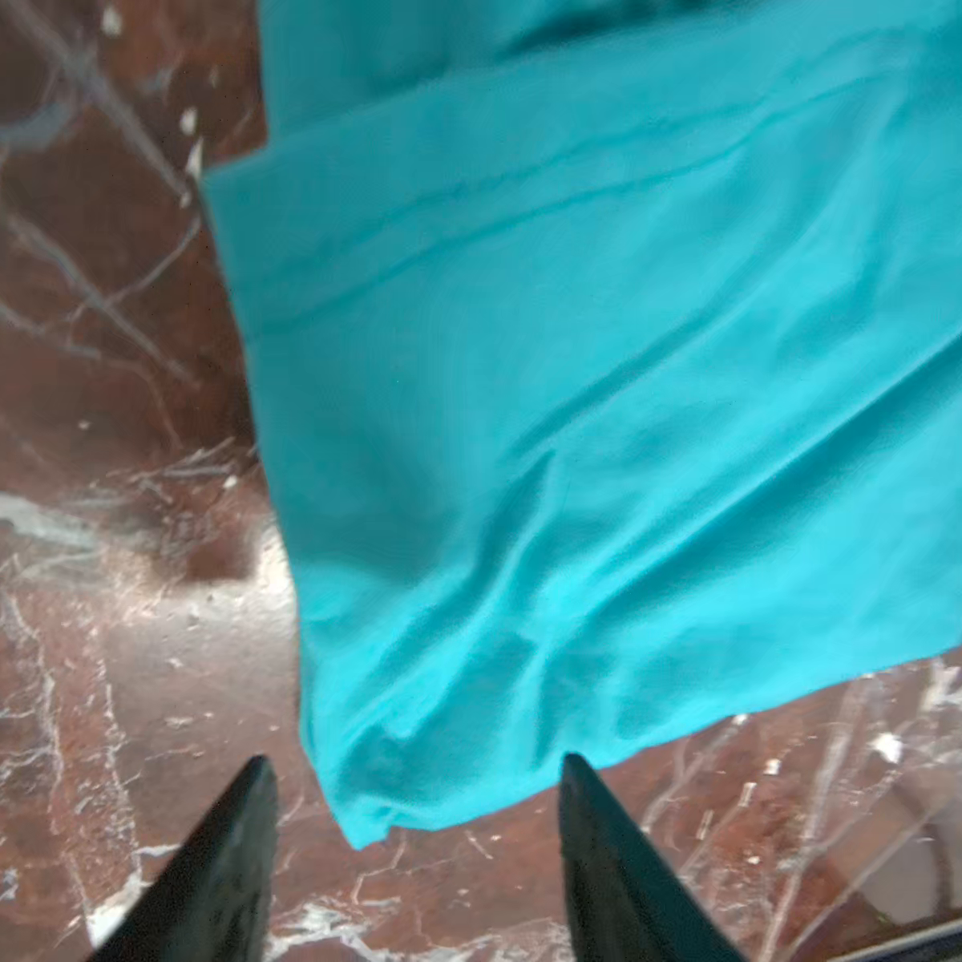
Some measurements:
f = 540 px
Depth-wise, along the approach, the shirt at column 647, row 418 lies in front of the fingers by 2.0 inches.
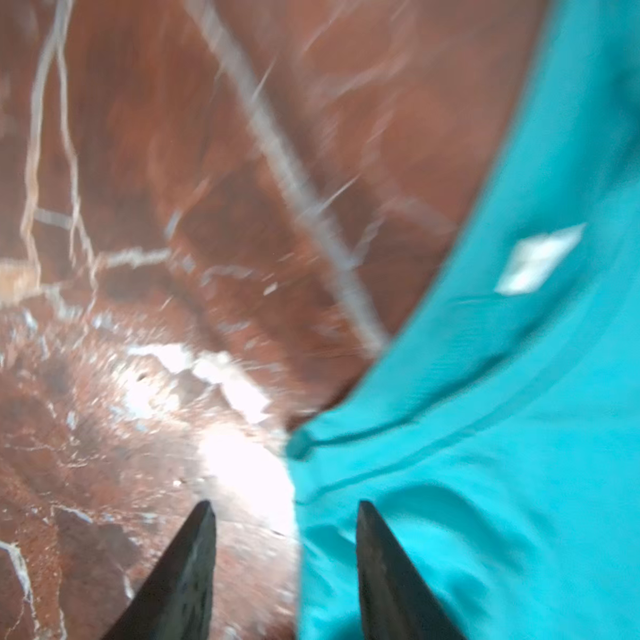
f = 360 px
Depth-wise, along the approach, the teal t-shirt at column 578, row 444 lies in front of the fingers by 1.5 inches.
